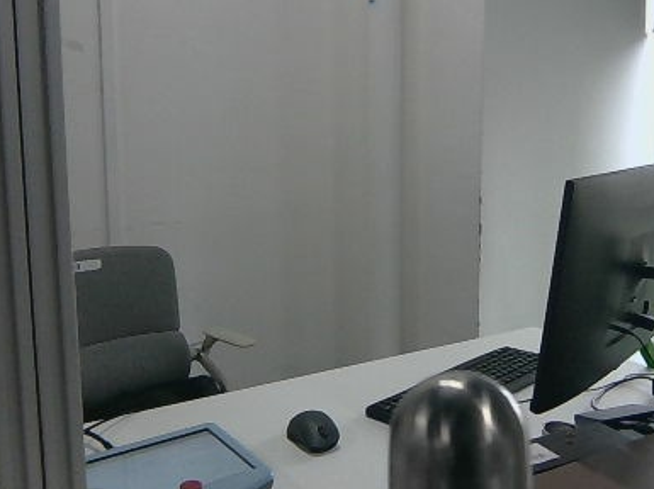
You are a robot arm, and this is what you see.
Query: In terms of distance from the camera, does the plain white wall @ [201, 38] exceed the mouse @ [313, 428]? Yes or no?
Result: yes
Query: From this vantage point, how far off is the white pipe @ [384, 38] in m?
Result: 2.73 meters
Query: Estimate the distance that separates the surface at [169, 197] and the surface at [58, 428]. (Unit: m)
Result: 2.18 meters
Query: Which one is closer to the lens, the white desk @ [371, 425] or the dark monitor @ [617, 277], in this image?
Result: the dark monitor
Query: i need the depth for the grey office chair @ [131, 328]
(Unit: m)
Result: 2.30 meters
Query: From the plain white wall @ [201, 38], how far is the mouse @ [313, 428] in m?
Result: 1.81 meters
